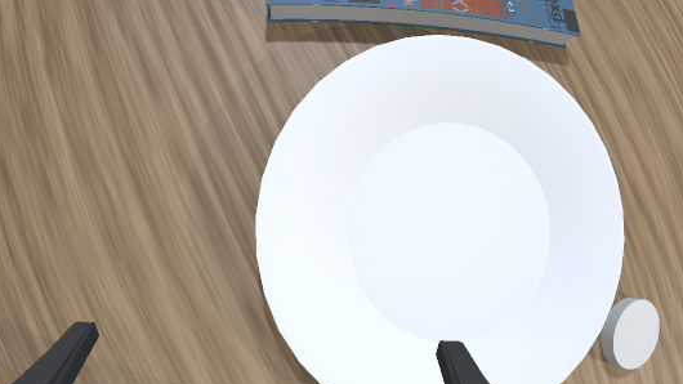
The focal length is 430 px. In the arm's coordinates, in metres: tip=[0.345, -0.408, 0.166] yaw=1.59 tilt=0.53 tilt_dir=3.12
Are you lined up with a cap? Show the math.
Cap: pixel (630, 333)
Going straight down, the gripper lands at: (279, 293)
Gap right in the image: about 0.208 m
Gap up in the image: about -0.026 m
Image right, in the arm's axes = (cos(yaw), sin(yaw)) = (cos(1.59), sin(1.59)) = (-0.019, 1.000)
Image up, in the arm's axes = (-sin(yaw), cos(yaw)) = (-1.000, -0.019)
Move = gap right * image right + gap up * image up = 0.208 * (-0.019, 1.000) + (-0.026) * (-1.000, -0.019) = (0.022, 0.208) m
Goal = tip + move = (0.345, -0.408) + (0.022, 0.208) = (0.367, -0.200) m
Distance to move = sqrt(0.022^2 + 0.208^2) = 0.209 m
Lined up (within 0.02 m)? 0.209 >= 0.02, so no
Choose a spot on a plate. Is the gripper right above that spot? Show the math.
Plate: pixel (438, 228)
Going straight down, the gripper lands at: (279, 293)
Gap right in the image: about 0.077 m
Gap up in the image: about 0.033 m
Image right, in the arm's axes = (cos(yaw), sin(yaw)) = (cos(1.59), sin(1.59)) = (-0.019, 1.000)
Image up, in the arm's axes = (-sin(yaw), cos(yaw)) = (-1.000, -0.019)
Move = gap right * image right + gap up * image up = 0.077 * (-0.019, 1.000) + 0.033 * (-1.000, -0.019) = (-0.034, 0.076) m
Goal = tip + move = (0.345, -0.408) + (-0.034, 0.076) = (0.311, -0.332) m
Distance to move = sqrt((-0.034)^2 + 0.076^2) = 0.083 m
Lined up (within 0.02 m)? 0.083 >= 0.02, so no
